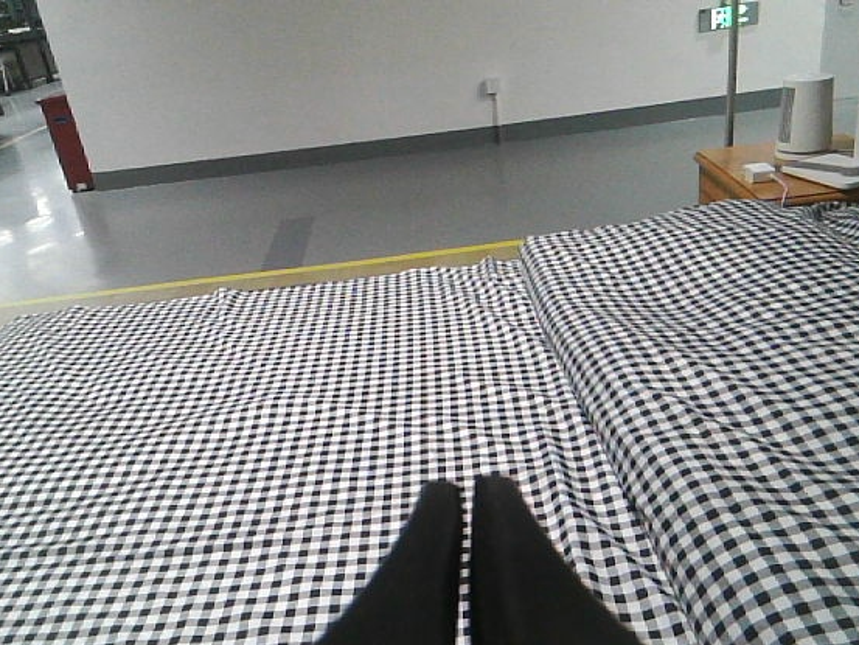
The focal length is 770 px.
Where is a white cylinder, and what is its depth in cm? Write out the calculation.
Location: (806, 94)
Edges: (804, 155), (806, 75)
Size in the image = √((806 − 804)² + (155 − 75)²) = 80 px
Real size ≈ 18.2 cm
Depth = focal length × real size / size in the image = 770 × 18.2 / 80 = 175.2 cm
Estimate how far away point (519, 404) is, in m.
1.013
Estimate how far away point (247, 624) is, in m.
0.711
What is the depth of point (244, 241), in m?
3.543
